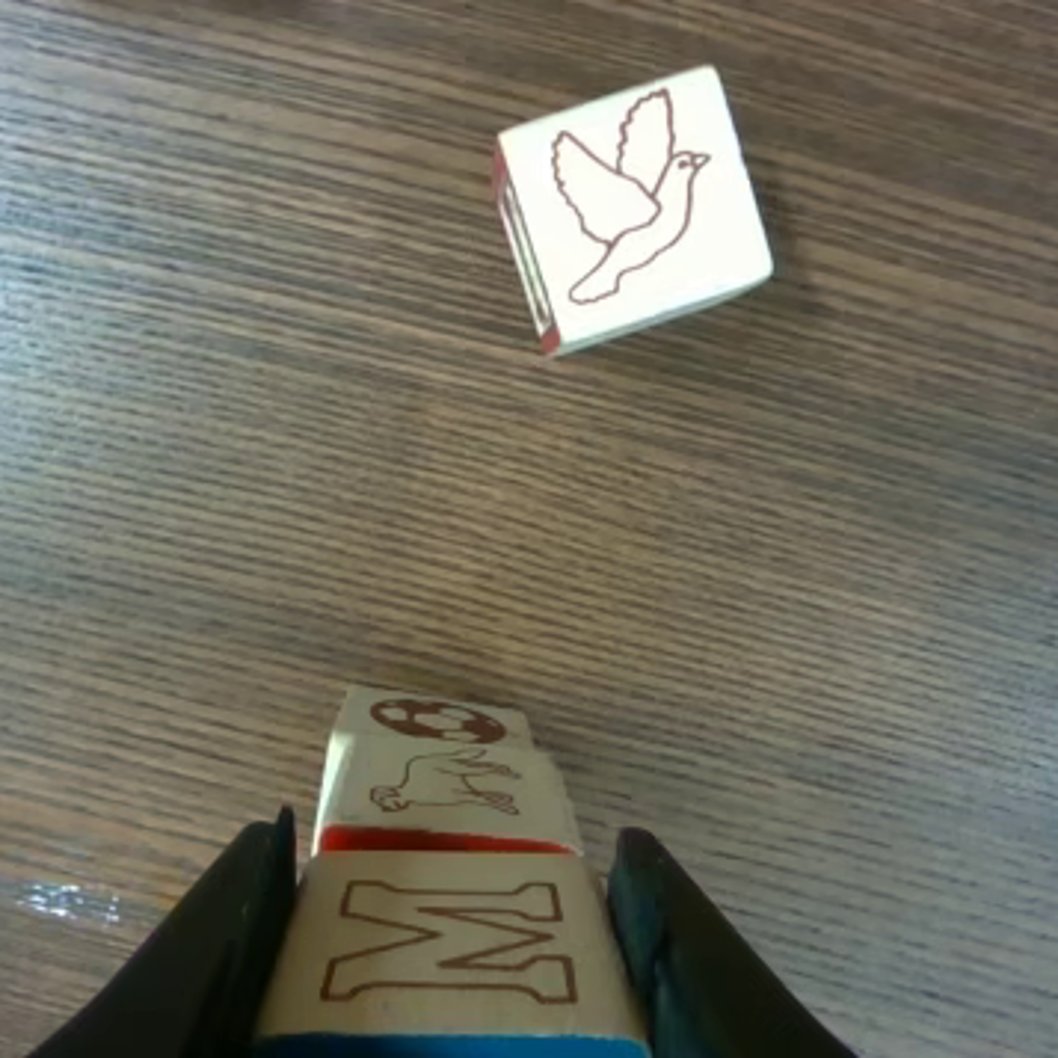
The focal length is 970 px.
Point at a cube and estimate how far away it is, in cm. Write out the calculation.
Position in the image: (620, 173)
Edge pixels: (596, 103), (664, 317)
Size in the image = √((664 - 596)² + (317 - 103)²) = 225 px
True size ≈ 3.0 cm
Depth = focal length × true size / size in the image = 970 × 3.0 / 225 = 12.9 cm
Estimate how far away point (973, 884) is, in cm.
17.1
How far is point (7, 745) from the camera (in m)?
0.171
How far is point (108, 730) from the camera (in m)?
0.170
